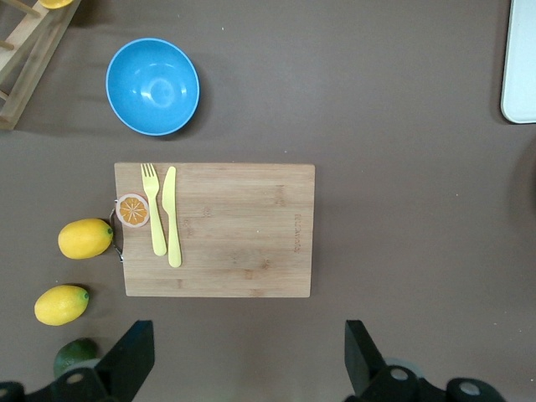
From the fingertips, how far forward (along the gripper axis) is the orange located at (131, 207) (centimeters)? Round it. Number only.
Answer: 38
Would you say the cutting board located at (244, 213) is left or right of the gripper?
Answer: left
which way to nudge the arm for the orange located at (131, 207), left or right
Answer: left
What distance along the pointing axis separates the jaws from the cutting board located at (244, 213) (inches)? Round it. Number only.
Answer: 15
